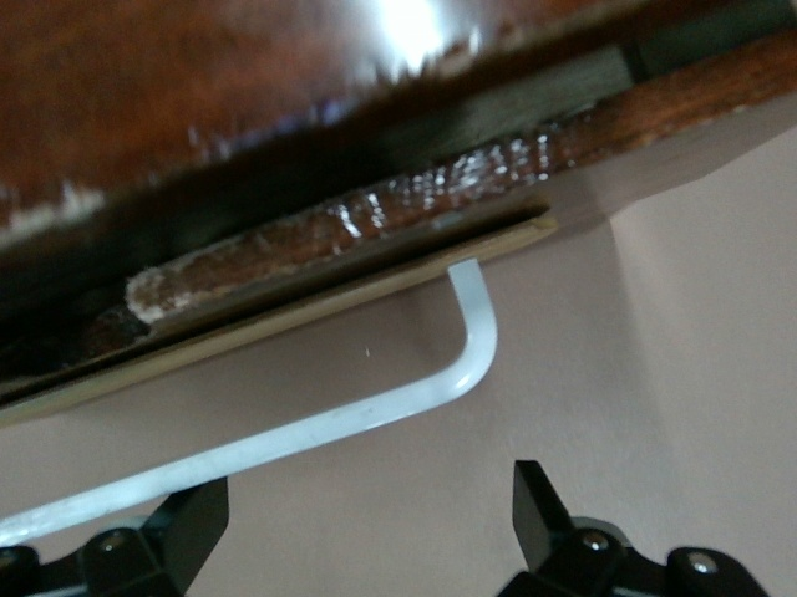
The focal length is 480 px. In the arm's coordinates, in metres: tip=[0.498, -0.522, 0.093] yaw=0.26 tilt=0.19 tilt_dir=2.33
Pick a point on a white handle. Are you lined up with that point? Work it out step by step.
White handle: pixel (394, 404)
Where the gripper would land: (401, 430)
Offset right in the image: about 0.014 m
Offset up in the image: about 0.034 m
Image right, in the arm's axes = (cos(yaw), sin(yaw)) = (cos(0.26), sin(0.26)) = (0.966, 0.257)
Image up, in the arm's axes = (-sin(yaw), cos(yaw)) = (-0.257, 0.966)
Move = offset right * image right + offset up * image up = 0.014 * (0.966, 0.257) + 0.034 * (-0.257, 0.966) = (0.005, 0.036) m
Target = tip + move = (0.498, -0.522) + (0.005, 0.036) = (0.503, -0.486) m
Length of the move = sqrt(0.005^2 + 0.036^2) = 0.036 m
Lined up (within 0.02 m)? 0.036 >= 0.02, so no
